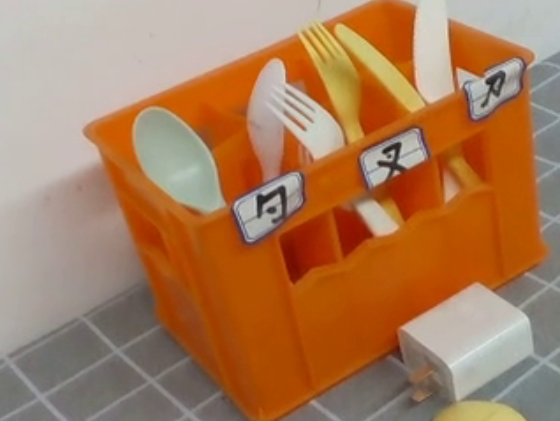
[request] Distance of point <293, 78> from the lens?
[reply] 24.7 in.
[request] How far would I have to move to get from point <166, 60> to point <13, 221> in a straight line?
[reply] 5.1 in.
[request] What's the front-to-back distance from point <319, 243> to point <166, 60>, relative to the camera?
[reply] 5.1 in.
